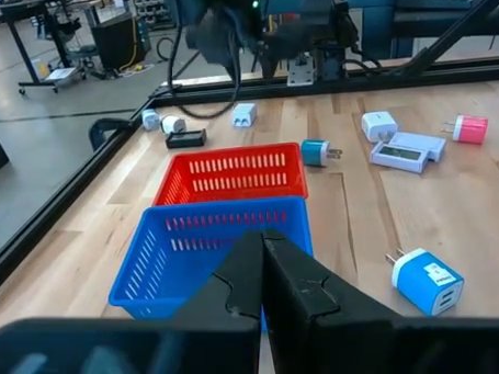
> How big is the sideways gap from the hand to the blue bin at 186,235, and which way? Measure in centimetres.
left 5.2
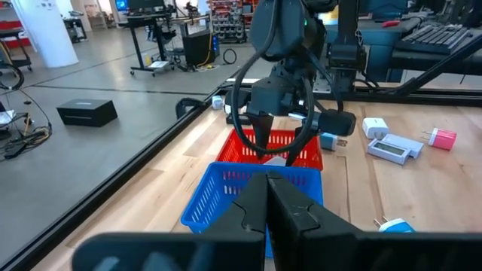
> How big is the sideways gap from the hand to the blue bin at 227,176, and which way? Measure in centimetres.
left 3.4
